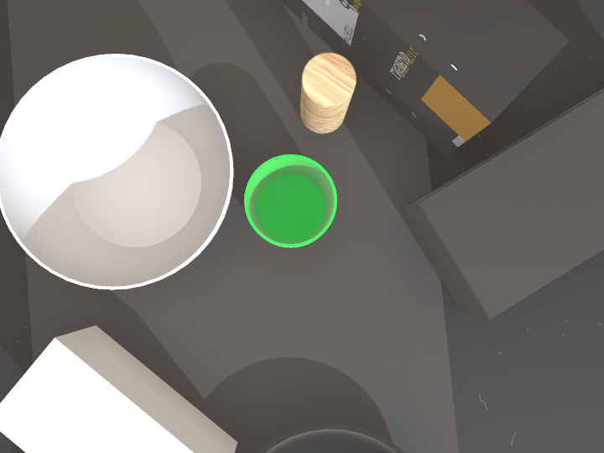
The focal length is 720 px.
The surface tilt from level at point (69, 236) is 57°.
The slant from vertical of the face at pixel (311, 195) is 90°.
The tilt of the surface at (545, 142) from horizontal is 0°.
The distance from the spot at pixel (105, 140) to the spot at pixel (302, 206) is 12.6 cm.
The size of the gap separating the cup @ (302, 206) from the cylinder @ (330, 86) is 2.5 cm.
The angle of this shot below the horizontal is 87°.
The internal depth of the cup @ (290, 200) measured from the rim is 5.2 cm.
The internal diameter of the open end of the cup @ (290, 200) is 4.7 cm.
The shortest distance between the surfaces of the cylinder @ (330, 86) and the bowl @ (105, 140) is 4.5 cm.
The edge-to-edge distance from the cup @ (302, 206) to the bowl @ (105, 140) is 0.7 cm.
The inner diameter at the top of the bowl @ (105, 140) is 12.2 cm.
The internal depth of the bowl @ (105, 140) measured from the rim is 5.4 cm.
